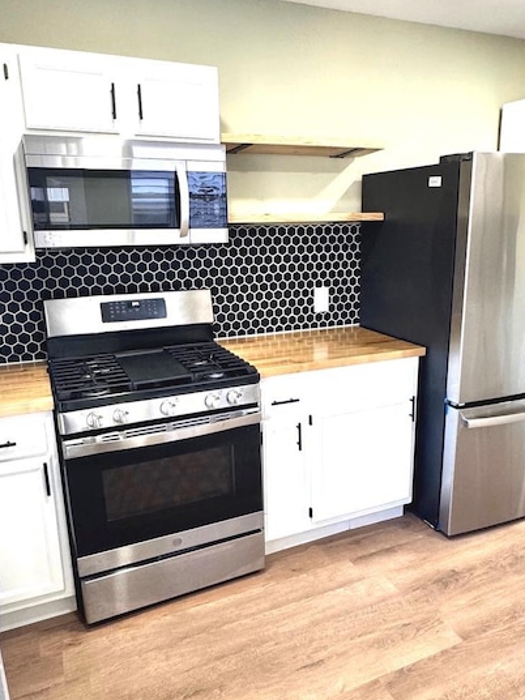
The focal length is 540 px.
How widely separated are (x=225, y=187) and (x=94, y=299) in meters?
0.77

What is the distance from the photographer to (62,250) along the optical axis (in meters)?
2.45

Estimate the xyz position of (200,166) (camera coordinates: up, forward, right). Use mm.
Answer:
(751, 2241, -252)

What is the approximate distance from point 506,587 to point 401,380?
3.31 ft

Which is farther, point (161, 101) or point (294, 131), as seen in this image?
point (294, 131)

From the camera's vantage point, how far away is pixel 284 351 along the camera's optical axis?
104 inches

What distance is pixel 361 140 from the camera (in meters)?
2.57

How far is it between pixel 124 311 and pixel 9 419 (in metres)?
0.75

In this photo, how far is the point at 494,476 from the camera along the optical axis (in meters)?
2.67

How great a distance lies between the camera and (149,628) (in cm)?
215

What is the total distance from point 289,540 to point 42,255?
1.75 meters

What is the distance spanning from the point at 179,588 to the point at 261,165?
6.68ft

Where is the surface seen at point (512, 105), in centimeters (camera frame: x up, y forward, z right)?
(145, 320, 149)

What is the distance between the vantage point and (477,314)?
7.98 ft

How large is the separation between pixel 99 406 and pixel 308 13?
2.19m

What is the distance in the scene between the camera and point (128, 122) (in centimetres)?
215

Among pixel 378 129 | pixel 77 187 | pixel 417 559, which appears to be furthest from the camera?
pixel 378 129

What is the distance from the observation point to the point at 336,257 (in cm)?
306

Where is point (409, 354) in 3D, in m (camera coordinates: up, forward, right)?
(-0.02, 2.61, 0.71)

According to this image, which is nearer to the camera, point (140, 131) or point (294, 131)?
point (140, 131)

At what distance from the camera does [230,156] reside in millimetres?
2724

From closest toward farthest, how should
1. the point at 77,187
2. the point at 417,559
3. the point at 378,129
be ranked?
1. the point at 77,187
2. the point at 417,559
3. the point at 378,129

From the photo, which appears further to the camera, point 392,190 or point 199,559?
point 392,190
